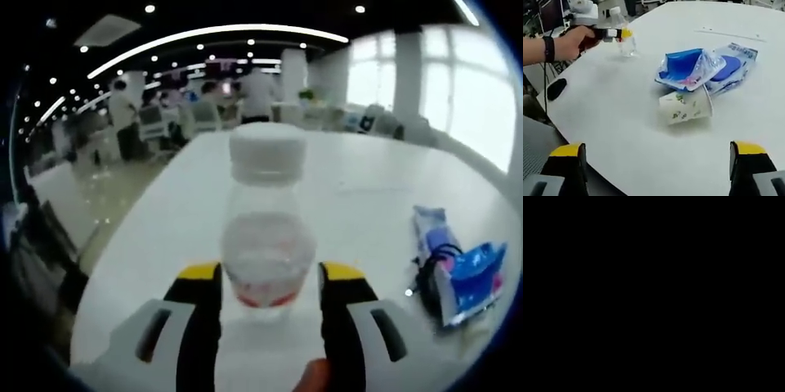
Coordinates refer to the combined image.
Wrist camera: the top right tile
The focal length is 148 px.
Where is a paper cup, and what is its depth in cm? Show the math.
Location: (685, 105)
Opposite edges: (660, 110), (710, 100)
Size in pixels = √((710 - 660)² + (110 - 100)²) = 51 px
Real size ≈ 8.3 cm
Distance = focal length × real size / size in pixels = 148 × 8.3 / 51 = 24.1 cm
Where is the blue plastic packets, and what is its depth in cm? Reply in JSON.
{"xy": [706, 67], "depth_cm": 22.3}
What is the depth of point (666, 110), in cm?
23.5
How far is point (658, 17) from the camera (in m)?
0.799
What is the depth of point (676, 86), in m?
0.247
